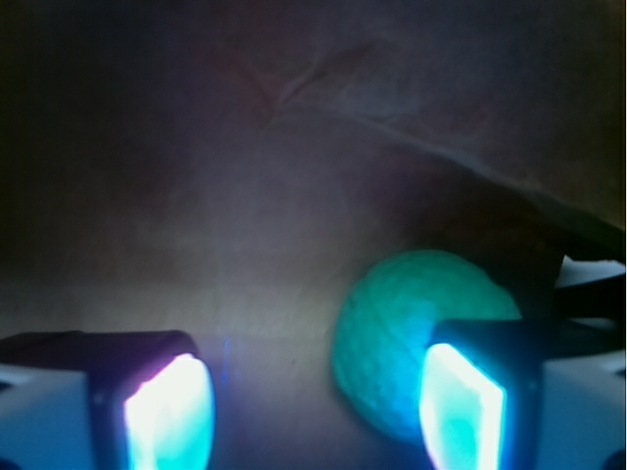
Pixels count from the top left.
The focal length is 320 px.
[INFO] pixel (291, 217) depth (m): 0.090
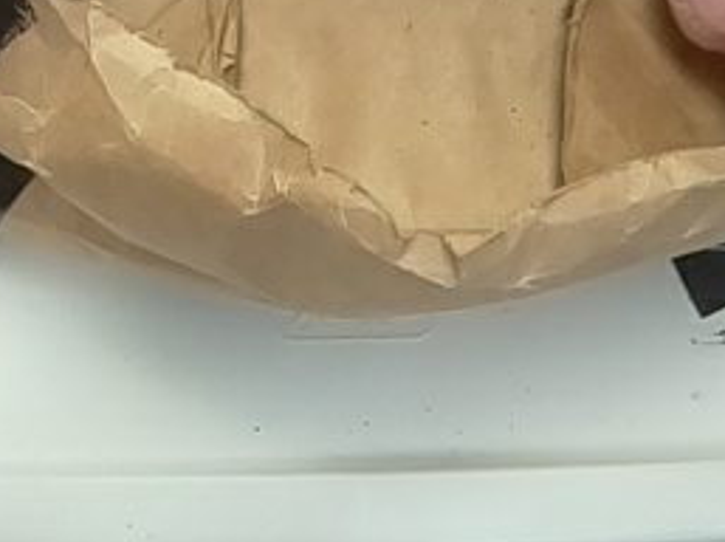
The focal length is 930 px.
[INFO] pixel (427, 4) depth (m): 0.304
